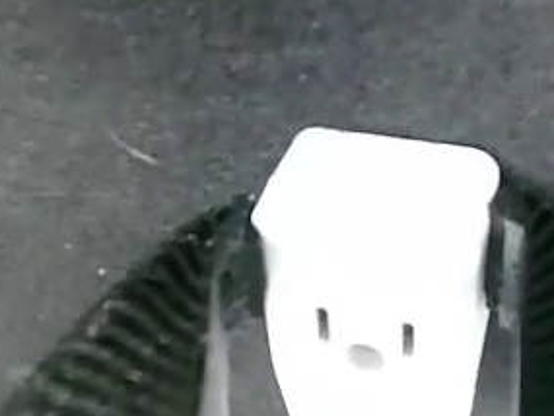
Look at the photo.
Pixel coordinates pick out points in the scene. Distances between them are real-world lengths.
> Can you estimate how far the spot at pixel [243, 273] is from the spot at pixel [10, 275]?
7.2 cm
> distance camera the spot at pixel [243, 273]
12.3 cm
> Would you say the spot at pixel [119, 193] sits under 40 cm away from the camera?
Yep
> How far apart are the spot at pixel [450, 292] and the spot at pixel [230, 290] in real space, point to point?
2.9 cm
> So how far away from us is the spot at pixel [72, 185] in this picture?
15.5 cm
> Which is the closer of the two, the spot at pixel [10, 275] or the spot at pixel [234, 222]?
The spot at pixel [234, 222]
